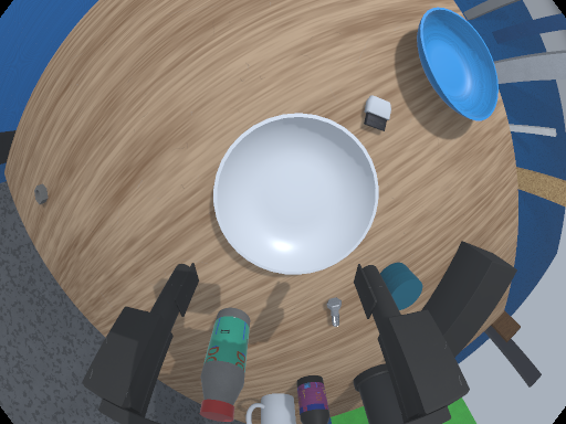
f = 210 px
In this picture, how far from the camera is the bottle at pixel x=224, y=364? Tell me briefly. Looking through the camera, the bottle at pixel x=224, y=364 is about 15.8 centimetres away.
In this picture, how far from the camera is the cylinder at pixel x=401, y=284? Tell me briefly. Looking through the camera, the cylinder at pixel x=401, y=284 is about 19.3 centimetres away.
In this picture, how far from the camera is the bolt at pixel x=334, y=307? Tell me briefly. Looking through the camera, the bolt at pixel x=334, y=307 is about 22.3 centimetres away.
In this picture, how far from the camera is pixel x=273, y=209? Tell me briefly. Looking through the camera, pixel x=273, y=209 is about 19.6 centimetres away.
